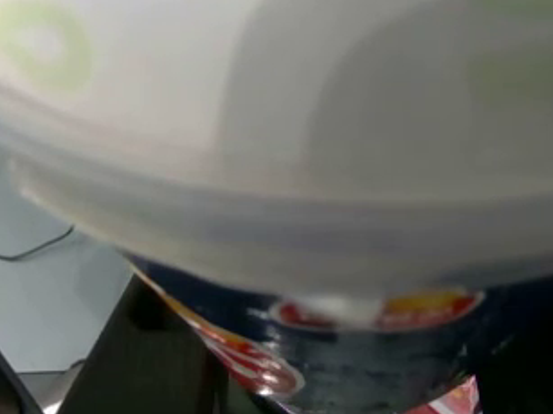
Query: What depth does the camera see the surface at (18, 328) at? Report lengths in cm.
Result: 122.1
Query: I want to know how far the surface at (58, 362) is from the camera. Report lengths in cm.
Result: 118.6
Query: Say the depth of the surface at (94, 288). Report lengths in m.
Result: 1.245
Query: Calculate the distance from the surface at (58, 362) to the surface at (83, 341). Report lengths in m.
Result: 0.060
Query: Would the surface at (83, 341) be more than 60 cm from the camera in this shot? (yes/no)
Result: yes
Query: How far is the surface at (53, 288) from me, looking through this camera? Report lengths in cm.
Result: 125.3
